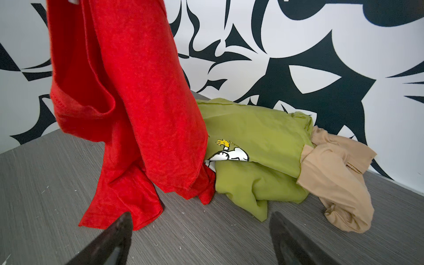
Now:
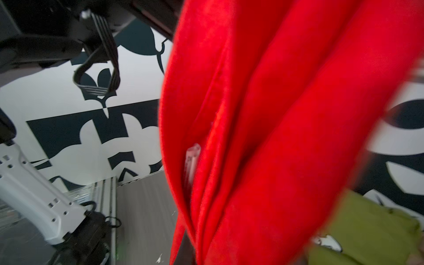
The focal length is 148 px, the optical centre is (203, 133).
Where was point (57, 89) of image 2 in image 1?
out of view
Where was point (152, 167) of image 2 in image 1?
[18, 138]
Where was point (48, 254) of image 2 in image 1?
out of view
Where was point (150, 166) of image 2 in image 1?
[15, 137]
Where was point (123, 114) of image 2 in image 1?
out of view
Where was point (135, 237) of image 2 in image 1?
out of view
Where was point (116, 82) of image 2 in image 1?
out of view
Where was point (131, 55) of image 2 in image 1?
out of view
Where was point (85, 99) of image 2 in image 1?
out of view
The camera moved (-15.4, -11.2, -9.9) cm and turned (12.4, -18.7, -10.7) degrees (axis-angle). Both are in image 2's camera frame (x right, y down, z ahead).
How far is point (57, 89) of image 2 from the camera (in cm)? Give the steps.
Same point in image 1: out of view, so can't triangulate
Estimated depth ≈ 46.3 cm
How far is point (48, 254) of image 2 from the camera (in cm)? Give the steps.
Same point in image 1: out of view, so can't triangulate
Estimated depth ≈ 40.3 cm
